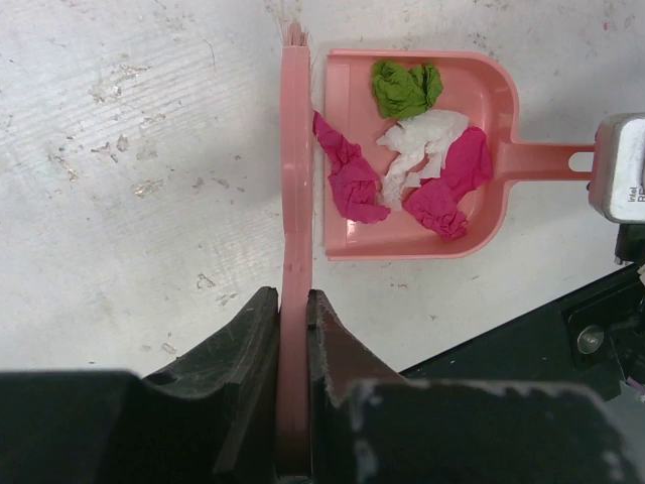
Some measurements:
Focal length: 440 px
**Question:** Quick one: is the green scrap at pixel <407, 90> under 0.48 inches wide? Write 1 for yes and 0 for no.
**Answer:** 0

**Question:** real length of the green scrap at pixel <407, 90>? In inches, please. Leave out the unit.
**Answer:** 1.8

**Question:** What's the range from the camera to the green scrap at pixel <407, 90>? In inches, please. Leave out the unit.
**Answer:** 11.3

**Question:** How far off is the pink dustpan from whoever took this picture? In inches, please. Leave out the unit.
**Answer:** 12.2

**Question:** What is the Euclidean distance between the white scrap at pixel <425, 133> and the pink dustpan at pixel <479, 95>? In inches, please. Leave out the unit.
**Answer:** 2.0

